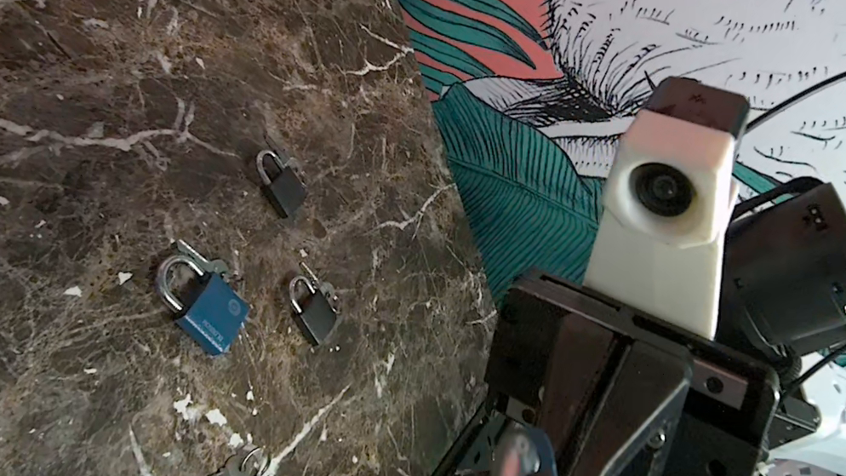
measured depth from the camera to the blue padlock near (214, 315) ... 36cm.
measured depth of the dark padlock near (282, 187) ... 46cm.
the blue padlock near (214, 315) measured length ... 6cm.
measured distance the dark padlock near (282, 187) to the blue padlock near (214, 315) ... 12cm.
